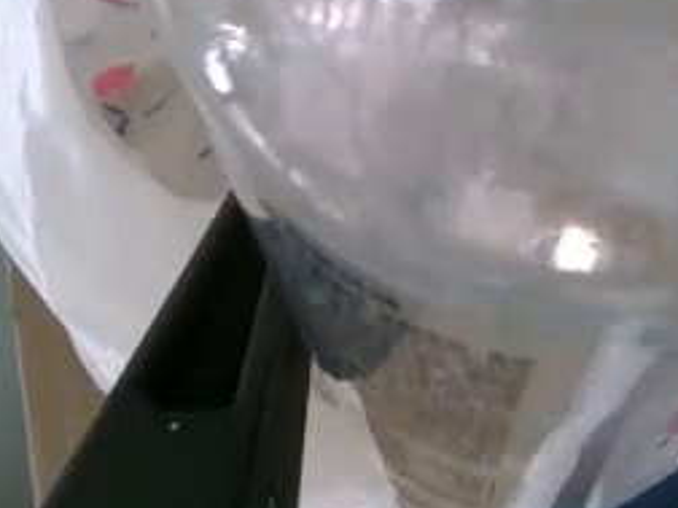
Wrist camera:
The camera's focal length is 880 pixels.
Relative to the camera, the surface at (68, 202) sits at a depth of 20.8 centimeters.
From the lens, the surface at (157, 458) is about 7.8 centimeters away.
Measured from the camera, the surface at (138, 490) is 7.6 centimeters away.
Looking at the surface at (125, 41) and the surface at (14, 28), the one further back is the surface at (125, 41).
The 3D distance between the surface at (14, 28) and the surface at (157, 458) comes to 16.3 centimeters.
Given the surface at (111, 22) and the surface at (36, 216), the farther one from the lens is the surface at (111, 22).
